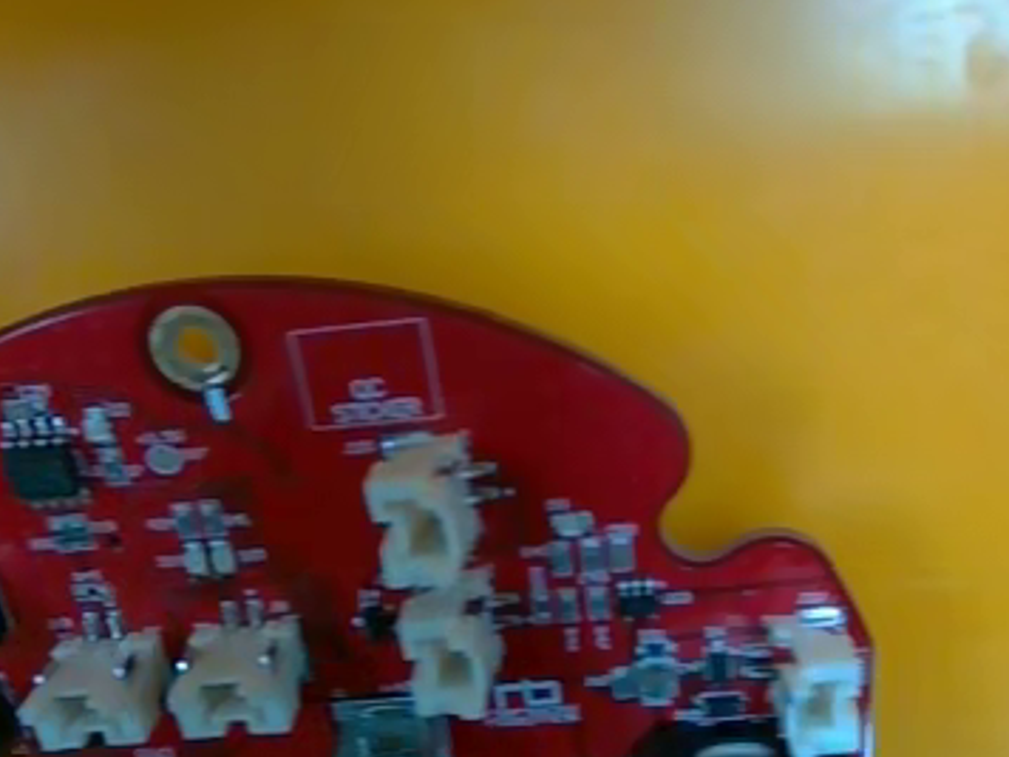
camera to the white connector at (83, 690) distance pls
Looks like 86 millimetres.
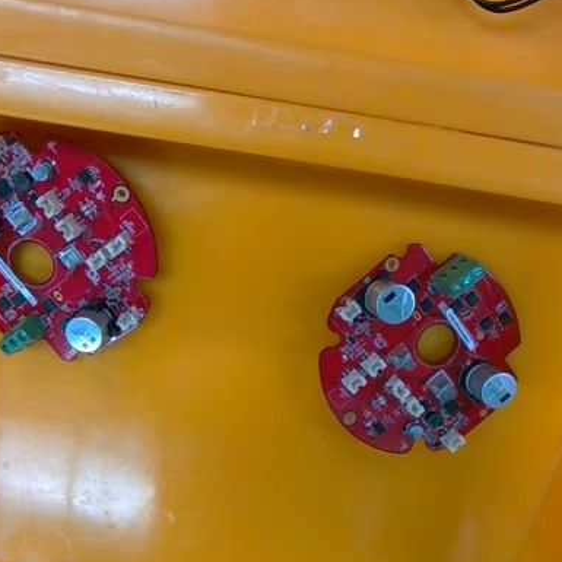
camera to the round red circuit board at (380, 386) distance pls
Looks like 250 millimetres.
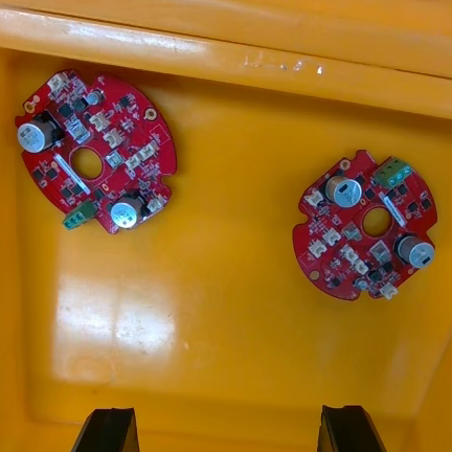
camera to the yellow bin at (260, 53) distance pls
Looks like 162 millimetres.
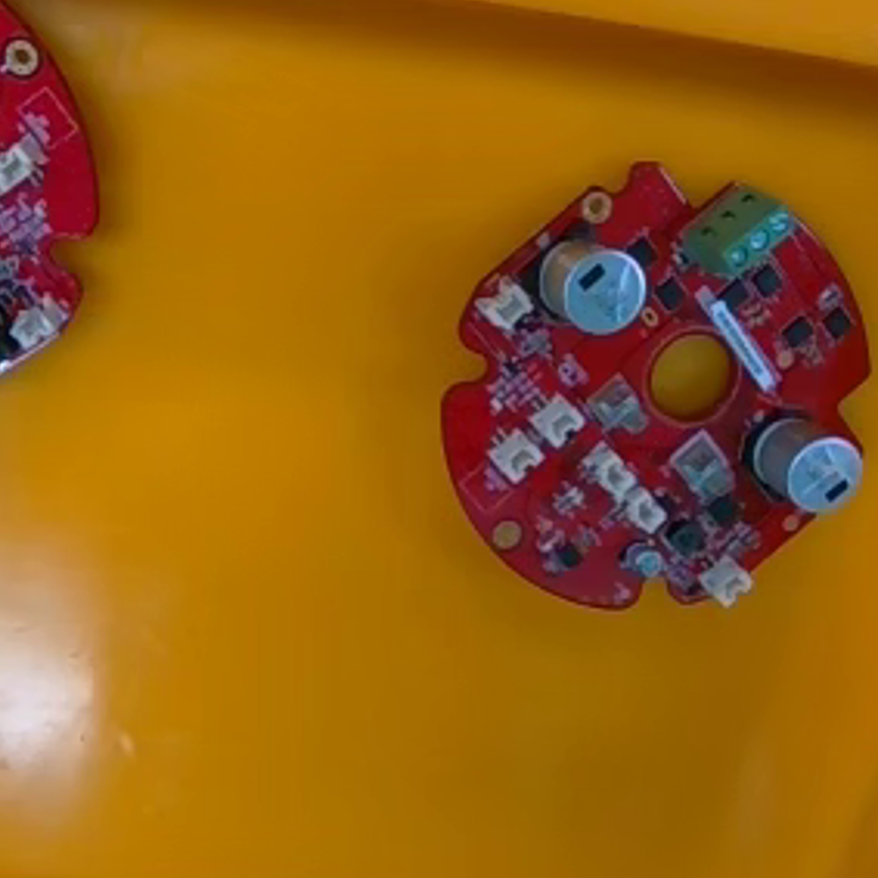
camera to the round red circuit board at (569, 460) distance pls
Looks like 250 millimetres.
